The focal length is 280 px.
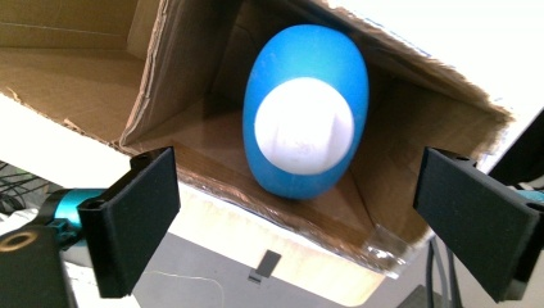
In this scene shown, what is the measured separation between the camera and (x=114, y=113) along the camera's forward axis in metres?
0.159

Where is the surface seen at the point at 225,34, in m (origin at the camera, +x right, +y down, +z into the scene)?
(-0.040, -0.102, 0.237)

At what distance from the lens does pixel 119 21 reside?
0.254 meters

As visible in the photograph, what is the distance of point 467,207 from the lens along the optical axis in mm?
78

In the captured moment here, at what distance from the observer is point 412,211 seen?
15.4cm

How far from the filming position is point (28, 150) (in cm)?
32.8

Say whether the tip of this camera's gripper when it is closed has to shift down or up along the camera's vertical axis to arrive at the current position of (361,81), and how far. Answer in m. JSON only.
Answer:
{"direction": "up", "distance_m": 0.036}

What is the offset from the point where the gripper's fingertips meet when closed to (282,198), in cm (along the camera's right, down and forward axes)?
(-0.3, 1.8, 4.6)

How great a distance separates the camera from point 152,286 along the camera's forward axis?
1.520 ft

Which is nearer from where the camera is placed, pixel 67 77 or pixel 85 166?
pixel 67 77

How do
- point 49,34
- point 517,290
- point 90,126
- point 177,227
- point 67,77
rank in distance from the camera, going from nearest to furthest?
point 517,290 < point 90,126 < point 67,77 < point 49,34 < point 177,227

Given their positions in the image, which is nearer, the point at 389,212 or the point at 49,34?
the point at 389,212

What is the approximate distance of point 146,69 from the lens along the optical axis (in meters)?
0.121

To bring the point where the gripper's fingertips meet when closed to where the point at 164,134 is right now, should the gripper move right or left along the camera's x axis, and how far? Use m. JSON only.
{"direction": "left", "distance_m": 0.071}

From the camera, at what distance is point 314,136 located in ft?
0.276

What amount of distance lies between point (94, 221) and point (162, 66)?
0.299ft

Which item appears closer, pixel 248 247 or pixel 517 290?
pixel 517 290

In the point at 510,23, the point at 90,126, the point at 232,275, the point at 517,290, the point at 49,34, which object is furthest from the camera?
the point at 232,275

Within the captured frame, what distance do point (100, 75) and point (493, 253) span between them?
0.236m

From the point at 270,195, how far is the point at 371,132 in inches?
5.52

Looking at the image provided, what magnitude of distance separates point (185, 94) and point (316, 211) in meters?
0.117

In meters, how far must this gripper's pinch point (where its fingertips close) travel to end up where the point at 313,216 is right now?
0.057

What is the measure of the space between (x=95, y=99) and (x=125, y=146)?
0.055 m

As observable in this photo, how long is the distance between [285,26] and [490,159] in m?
0.200

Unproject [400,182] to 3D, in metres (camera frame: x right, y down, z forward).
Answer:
(0.082, 0.018, 0.176)

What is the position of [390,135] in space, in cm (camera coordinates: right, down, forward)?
(9.2, -1.5, 21.6)

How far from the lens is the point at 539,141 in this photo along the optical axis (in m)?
0.285
